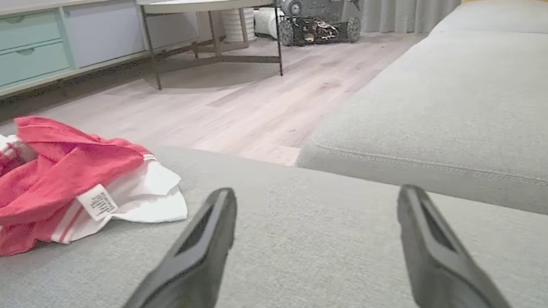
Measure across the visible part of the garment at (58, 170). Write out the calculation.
Actual size: about 13.2 cm
Opposite edges: (48, 119), (72, 241)
Size in pixels = sqrt((72 - 48)^2 + (241 - 119)^2) = 124 px
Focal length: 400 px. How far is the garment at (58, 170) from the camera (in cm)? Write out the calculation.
Depth = focal length * actual size / size in pixels = 400 * 13.2 / 124 = 42.6 cm
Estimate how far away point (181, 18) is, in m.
2.793
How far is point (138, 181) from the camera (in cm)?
45.2
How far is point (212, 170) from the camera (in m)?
0.528
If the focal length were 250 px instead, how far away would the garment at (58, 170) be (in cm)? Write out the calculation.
Depth = focal length * actual size / size in pixels = 250 * 13.2 / 124 = 26.6 cm
